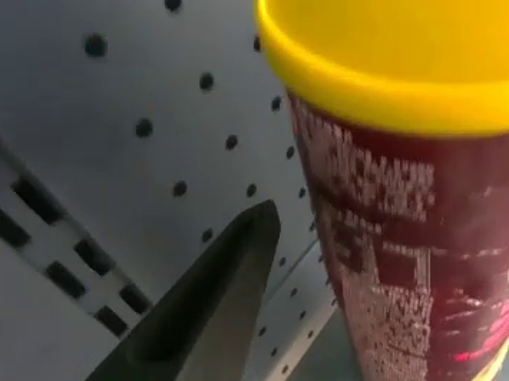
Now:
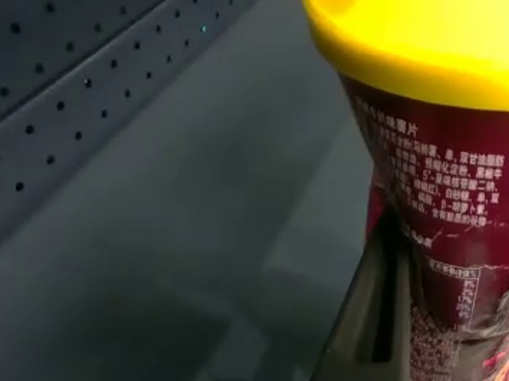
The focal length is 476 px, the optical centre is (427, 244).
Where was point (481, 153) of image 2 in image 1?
on the gripper
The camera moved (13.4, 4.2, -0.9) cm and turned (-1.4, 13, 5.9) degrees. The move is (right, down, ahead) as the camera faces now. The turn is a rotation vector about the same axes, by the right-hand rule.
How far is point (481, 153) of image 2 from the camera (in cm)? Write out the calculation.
Match in image 1: it moves with the camera, so can't triangulate
Estimated depth ≈ 7.5 cm
